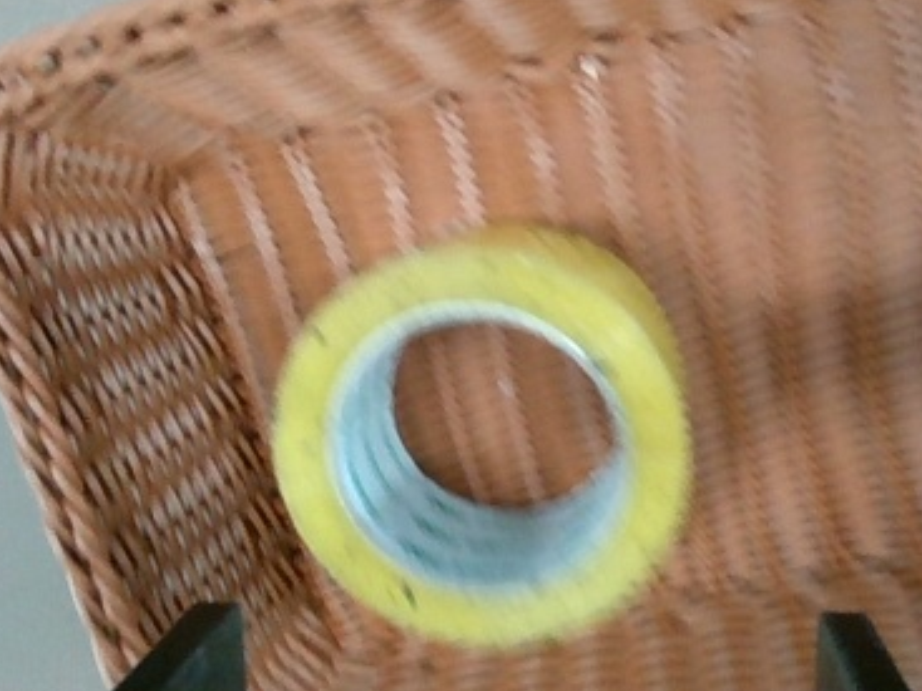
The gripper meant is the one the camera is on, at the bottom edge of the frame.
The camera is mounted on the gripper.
The gripper's vertical error to the basket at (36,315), expressed in its own frame, is 0.048 m up.
To line the gripper up with the tape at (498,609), it needs to move 0.016 m to the left.
The side-to-side move that centers the gripper on the basket is 0.144 m to the left.
